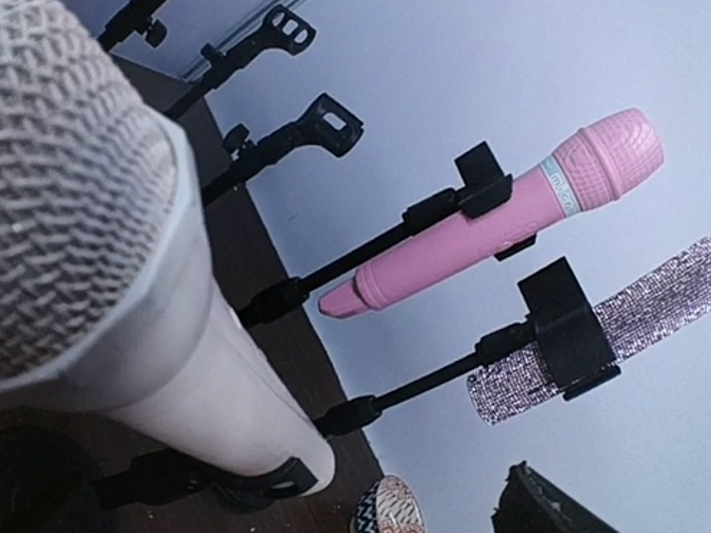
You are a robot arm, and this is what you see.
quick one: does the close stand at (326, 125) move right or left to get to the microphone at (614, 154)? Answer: right
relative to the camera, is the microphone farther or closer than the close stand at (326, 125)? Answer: closer
